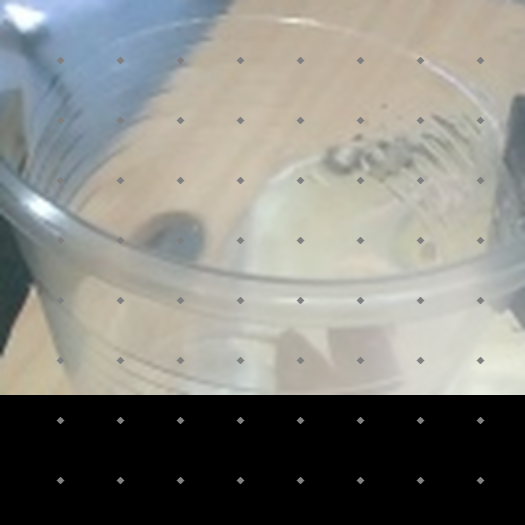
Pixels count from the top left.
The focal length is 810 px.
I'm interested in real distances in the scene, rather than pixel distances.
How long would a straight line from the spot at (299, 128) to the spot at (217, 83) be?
16mm
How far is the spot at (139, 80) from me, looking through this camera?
121mm
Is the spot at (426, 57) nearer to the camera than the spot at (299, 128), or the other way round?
the spot at (426, 57)
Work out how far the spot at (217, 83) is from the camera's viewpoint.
132mm
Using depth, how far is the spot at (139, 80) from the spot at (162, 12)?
12mm
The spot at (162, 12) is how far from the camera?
115mm
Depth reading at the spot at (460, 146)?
114mm
